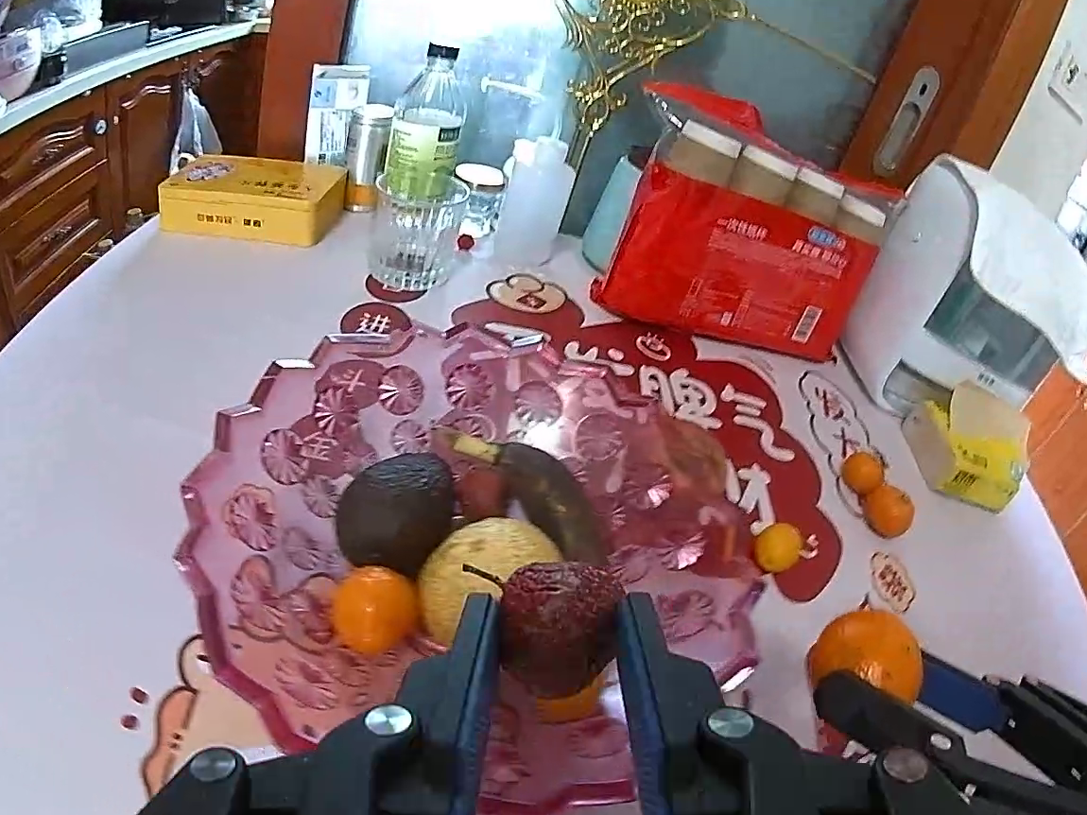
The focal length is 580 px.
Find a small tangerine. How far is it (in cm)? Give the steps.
Location: (376, 608)
Endpoints: (369, 566), (380, 655)
Apparent size = sqrt((380 - 369)**2 + (655 - 566)**2) = 90 px
Actual size ~ 3.9 cm
Distance from the camera = focal length * actual size / apparent size = 580 * 3.9 / 90 = 25.1 cm
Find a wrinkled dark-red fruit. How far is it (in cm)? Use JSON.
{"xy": [561, 618], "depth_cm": 11.8}
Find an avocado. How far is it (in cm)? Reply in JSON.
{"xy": [396, 506], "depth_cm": 26.4}
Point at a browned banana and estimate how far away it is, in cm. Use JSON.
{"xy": [552, 501], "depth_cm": 31.0}
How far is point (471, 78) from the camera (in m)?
0.544
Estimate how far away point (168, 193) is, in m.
0.436
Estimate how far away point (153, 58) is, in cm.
100.7
